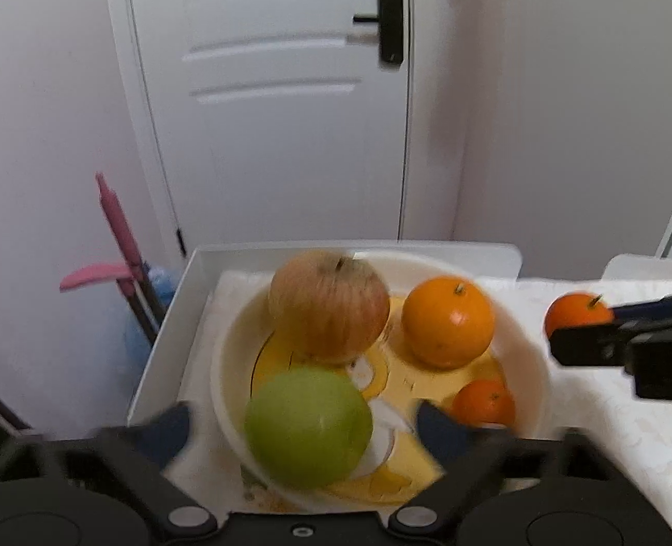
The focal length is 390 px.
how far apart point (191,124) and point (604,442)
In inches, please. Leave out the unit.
46.8
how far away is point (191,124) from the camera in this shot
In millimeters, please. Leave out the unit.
1048
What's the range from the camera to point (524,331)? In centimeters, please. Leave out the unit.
23.2
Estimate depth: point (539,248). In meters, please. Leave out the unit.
0.747
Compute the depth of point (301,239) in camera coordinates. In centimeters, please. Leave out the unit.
132.5
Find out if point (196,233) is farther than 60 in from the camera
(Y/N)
N
